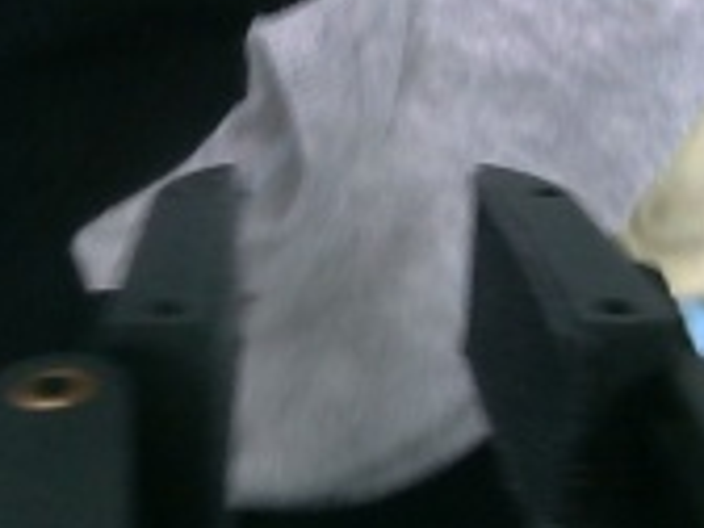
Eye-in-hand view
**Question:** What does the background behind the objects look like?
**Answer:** It is mostly very dark, nearly black, with no clear detail.

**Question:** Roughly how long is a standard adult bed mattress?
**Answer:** It is usually about two metres long.

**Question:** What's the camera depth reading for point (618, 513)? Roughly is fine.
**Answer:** 8cm

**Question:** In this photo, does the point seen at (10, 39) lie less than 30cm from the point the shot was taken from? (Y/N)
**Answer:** Y

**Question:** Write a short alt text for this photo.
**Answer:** A blurry close-up of grey fabric between the dark jaws of a gripper.

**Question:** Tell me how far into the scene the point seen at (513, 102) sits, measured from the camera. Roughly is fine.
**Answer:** 14cm

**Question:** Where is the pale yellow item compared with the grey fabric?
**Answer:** It is to the right of the grey fabric, at the edge of the view.

